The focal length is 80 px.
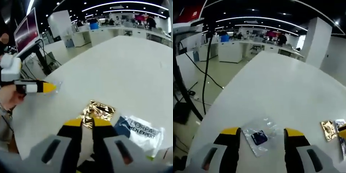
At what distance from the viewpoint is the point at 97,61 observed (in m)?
0.312

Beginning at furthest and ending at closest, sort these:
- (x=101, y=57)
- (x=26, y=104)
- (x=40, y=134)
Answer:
(x=101, y=57) > (x=26, y=104) > (x=40, y=134)

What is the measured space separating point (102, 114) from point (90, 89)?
84mm

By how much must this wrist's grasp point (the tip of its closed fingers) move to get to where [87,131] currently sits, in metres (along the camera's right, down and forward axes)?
(-0.009, 0.038, 0.003)

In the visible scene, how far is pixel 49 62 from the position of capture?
1.728 metres

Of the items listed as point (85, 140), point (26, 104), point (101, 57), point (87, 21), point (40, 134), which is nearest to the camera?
point (85, 140)

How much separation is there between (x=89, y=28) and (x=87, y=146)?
3267 mm

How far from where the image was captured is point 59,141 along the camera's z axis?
51 millimetres

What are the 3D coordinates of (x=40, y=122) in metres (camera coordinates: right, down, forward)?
(-0.129, 0.103, 0.166)

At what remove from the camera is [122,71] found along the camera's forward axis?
22.9cm

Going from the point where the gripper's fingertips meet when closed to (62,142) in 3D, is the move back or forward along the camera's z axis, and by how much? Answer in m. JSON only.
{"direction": "back", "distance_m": 0.080}

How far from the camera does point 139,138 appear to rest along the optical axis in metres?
0.087

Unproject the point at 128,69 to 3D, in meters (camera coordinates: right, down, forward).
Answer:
(0.144, -0.057, 0.229)

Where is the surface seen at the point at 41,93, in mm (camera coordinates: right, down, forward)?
(-175, 27, 258)

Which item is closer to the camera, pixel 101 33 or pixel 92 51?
pixel 92 51

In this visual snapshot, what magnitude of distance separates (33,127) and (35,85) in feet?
0.411

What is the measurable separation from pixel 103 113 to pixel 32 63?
1721mm

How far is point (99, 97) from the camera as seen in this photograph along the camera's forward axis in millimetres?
183

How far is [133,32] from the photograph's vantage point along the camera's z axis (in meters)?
1.269

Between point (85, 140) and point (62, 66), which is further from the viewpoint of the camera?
point (62, 66)

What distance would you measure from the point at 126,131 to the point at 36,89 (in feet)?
0.800

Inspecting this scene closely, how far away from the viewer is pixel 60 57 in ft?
5.882

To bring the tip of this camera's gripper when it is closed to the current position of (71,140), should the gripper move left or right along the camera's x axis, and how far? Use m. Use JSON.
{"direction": "left", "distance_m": 0.024}

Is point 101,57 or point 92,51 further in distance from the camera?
point 92,51

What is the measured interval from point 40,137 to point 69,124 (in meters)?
0.140

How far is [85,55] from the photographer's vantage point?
1.309 ft

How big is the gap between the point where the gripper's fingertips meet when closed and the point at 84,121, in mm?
33
